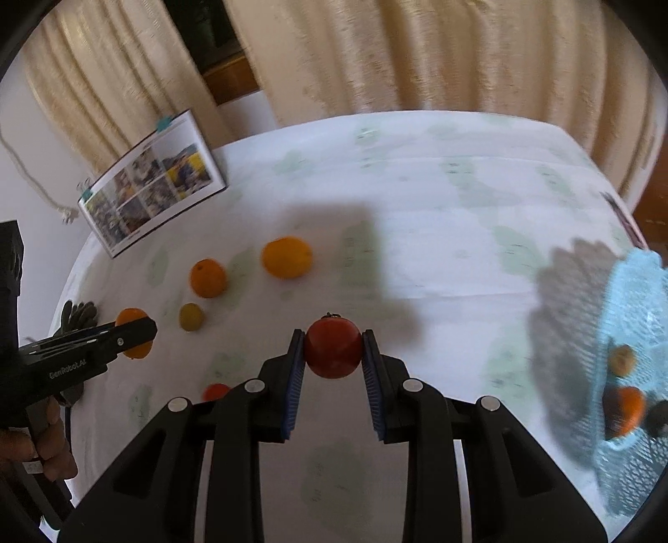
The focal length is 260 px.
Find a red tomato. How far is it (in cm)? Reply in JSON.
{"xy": [332, 352], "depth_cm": 10.9}
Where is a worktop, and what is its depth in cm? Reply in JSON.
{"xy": [439, 200], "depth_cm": 23.6}
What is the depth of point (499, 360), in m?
0.144
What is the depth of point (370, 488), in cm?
12.1
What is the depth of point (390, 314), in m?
0.187
